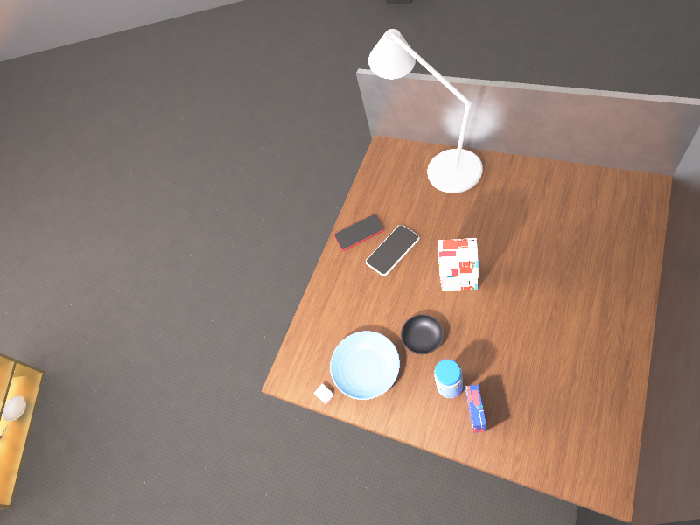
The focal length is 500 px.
Input: How far does the block at (324, 394) lie from the point of view of this shot?
Output: 1.24 m.
Input: How far does the bowl at (422, 334) lie from the point of view of this shot?
Output: 1.29 m.
Input: How far does the jar at (449, 378) lie from the point of view of this shot?
Output: 1.11 m.
